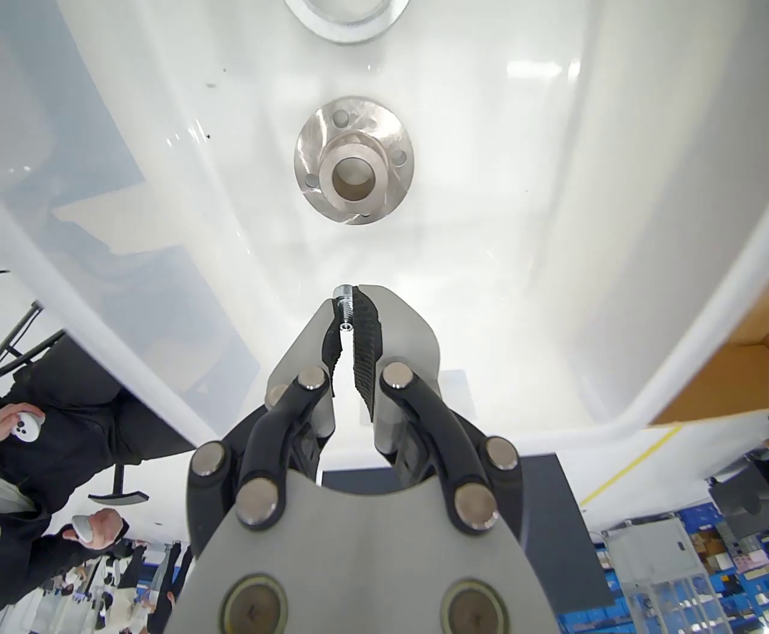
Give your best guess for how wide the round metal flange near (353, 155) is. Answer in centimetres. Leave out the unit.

5.5

